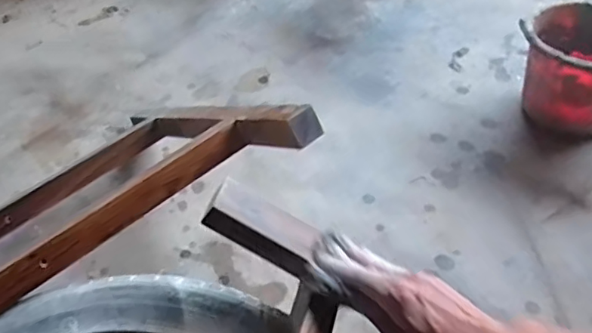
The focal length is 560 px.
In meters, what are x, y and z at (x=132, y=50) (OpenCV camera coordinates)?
(-0.379, -0.267, 1.242)

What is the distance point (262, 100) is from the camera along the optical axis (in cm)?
111.3

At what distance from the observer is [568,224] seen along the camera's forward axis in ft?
2.95

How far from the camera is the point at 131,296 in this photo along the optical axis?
0.58 meters

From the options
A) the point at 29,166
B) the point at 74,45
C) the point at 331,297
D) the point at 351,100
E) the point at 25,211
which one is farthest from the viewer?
the point at 74,45

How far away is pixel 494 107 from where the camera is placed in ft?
3.54

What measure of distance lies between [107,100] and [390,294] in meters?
0.83

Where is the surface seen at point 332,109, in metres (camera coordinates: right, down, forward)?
(0.070, -0.113, 1.092)

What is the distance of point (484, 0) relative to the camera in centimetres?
134.7

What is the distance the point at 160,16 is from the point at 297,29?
0.35m

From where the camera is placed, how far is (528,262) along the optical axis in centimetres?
83.2

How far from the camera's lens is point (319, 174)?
97.3 cm

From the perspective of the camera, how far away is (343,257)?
0.55 meters

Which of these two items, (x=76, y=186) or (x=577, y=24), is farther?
(x=577, y=24)

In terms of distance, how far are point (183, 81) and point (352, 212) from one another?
1.590ft

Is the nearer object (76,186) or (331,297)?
(331,297)

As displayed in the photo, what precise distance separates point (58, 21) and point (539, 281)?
1.20m

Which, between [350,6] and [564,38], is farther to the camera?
[350,6]

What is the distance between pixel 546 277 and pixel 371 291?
426 millimetres

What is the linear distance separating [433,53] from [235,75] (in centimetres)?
42.5

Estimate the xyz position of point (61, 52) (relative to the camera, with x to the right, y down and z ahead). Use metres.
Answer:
(-0.552, -0.268, 1.249)

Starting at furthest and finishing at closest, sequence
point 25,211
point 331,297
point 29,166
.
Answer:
point 29,166, point 25,211, point 331,297

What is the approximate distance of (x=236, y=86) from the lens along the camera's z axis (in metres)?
1.14
